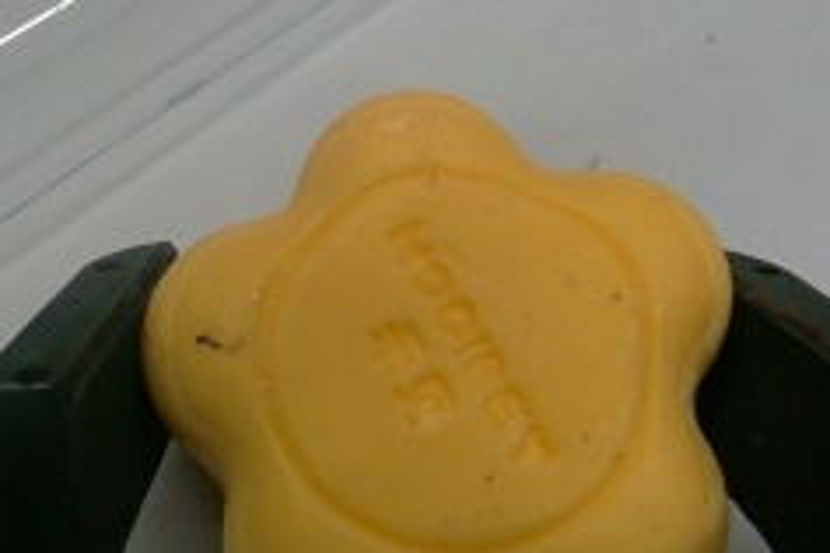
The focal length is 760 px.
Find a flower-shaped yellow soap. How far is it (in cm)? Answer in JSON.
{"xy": [429, 344], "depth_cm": 7.6}
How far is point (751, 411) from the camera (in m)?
0.089
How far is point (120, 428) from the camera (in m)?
0.082
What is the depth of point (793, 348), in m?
0.082
